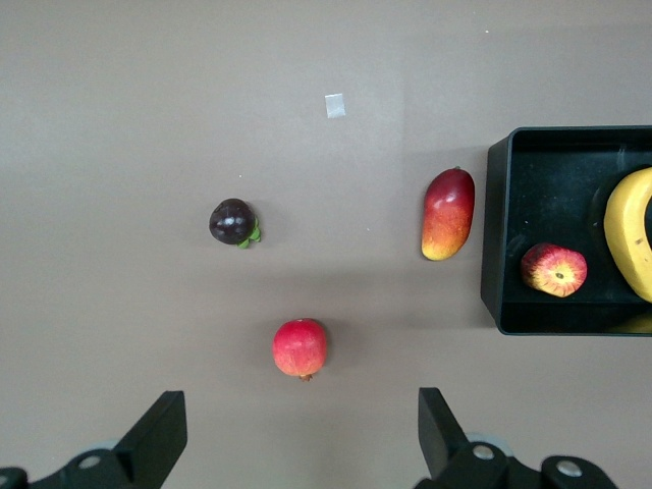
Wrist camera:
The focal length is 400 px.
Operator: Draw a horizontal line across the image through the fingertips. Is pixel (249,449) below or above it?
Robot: below
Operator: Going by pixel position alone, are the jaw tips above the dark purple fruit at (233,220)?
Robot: nope
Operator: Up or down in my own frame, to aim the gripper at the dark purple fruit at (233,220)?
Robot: up
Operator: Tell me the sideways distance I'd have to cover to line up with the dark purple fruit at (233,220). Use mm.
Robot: left: 114mm
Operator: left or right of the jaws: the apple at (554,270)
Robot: right
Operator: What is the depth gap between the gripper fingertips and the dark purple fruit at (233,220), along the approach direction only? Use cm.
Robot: 35.7cm
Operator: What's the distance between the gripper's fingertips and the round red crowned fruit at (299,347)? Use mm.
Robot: 371mm
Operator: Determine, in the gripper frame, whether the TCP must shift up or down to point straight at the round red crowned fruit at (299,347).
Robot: down
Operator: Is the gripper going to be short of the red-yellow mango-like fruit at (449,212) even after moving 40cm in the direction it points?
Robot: nope
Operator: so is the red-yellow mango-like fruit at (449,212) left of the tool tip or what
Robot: nope
